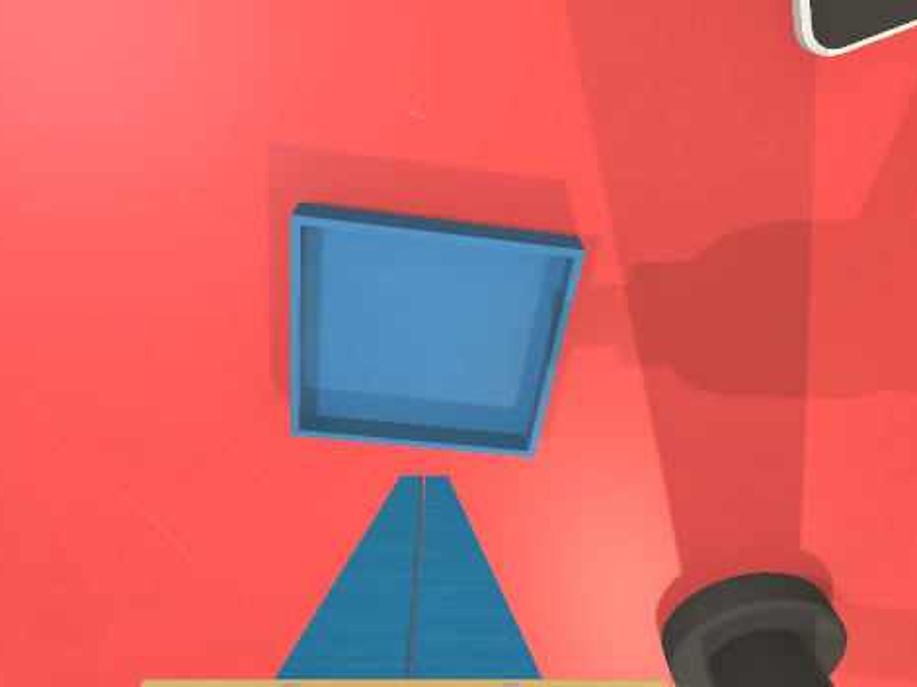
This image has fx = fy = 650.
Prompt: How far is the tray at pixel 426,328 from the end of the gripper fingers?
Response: 9.5cm

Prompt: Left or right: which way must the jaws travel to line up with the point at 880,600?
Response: Right

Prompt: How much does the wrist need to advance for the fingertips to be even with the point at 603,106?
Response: 9.9cm

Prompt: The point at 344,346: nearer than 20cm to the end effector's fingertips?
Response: Yes

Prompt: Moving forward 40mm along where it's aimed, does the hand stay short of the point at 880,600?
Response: Yes

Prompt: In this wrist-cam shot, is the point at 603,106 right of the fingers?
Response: Yes

